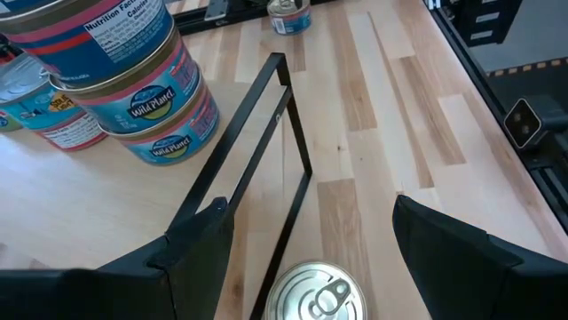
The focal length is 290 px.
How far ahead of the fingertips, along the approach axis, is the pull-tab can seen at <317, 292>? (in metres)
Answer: 0.102 m.
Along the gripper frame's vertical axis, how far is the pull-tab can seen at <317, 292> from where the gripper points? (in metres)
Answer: 0.138 m down.
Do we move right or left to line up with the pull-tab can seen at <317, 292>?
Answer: Right!
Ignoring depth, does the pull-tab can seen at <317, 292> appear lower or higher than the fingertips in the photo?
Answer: Lower.
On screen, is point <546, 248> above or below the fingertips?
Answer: Below.
